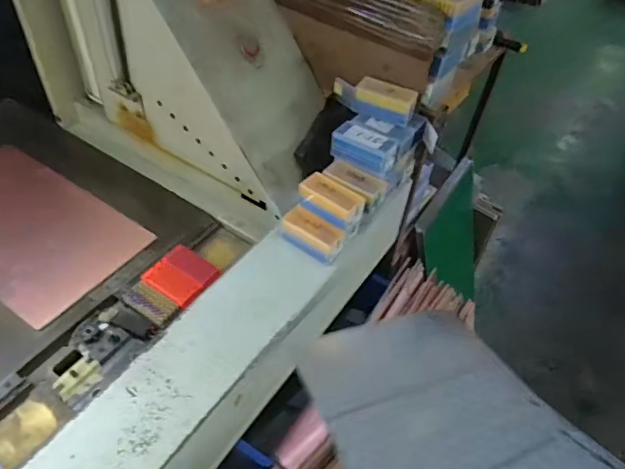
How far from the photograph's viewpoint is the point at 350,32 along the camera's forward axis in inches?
41.86

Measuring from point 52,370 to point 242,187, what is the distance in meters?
0.508

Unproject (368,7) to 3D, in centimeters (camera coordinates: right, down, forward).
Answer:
(11.1, -45.2, 98.5)

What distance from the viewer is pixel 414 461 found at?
638 millimetres

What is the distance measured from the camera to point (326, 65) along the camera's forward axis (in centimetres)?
116.0

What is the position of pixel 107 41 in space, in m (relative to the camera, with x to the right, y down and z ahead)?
(-0.421, -0.396, 1.018)

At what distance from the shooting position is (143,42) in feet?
3.289

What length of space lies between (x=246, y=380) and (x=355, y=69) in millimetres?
707

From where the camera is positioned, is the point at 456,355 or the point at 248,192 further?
the point at 248,192

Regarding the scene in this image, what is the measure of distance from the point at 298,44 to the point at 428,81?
33.4cm

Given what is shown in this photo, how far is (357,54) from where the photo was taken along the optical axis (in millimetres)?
1089

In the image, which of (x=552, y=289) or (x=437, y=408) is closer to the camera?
(x=437, y=408)

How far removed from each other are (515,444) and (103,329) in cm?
71.2

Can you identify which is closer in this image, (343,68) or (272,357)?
(272,357)

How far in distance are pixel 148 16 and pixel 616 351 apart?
1859mm

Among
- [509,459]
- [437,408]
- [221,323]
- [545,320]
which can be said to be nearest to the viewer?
[509,459]

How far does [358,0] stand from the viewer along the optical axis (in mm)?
986

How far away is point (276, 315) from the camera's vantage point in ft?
2.914

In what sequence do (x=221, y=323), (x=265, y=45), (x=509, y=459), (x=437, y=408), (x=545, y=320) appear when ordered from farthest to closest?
(x=545, y=320)
(x=265, y=45)
(x=221, y=323)
(x=437, y=408)
(x=509, y=459)

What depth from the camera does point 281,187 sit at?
1.070 metres

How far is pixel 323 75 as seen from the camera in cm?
117.8

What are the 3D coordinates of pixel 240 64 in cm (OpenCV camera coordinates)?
(-15.2, -35.7, 103.9)

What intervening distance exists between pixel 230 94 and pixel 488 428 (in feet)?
2.522
